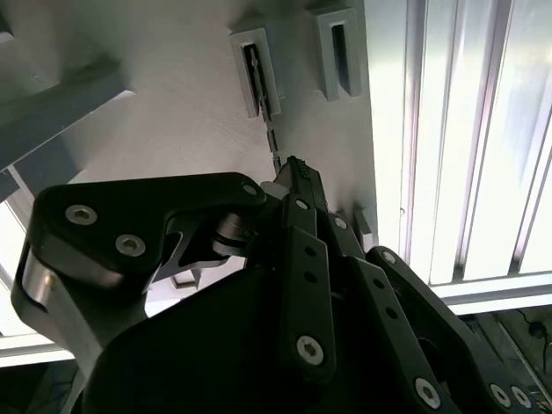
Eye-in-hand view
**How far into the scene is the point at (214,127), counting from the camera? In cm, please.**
18.1

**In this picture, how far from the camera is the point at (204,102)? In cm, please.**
17.4

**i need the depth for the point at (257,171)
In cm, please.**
19.5

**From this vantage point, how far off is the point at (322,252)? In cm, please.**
9.8

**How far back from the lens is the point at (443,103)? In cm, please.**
18.2

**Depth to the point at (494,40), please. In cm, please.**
16.6

